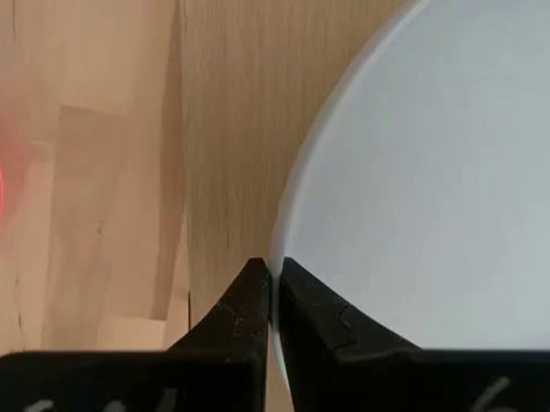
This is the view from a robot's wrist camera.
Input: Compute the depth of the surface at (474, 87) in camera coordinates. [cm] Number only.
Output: 11.2
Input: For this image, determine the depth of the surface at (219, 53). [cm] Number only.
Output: 25.7
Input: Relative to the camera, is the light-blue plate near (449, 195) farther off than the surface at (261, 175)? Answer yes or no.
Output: No
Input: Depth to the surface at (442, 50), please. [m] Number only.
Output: 0.104
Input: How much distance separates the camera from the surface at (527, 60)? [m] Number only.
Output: 0.114
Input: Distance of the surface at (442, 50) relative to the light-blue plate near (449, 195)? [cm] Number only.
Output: 4.4
